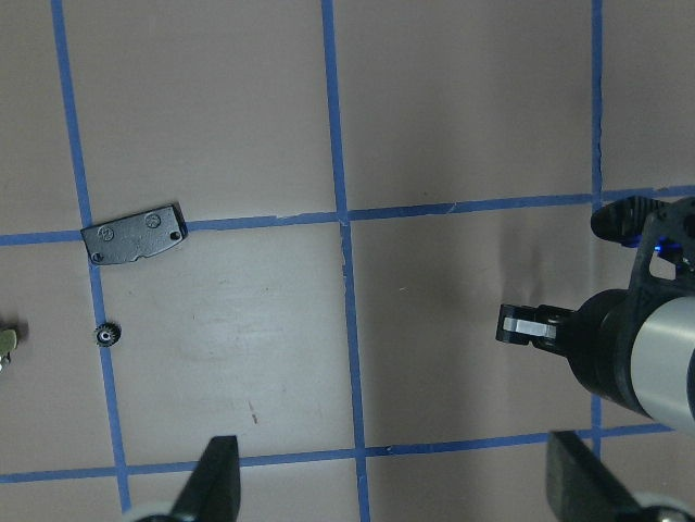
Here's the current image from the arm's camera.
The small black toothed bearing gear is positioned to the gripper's left.
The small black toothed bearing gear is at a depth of 0.480 metres.
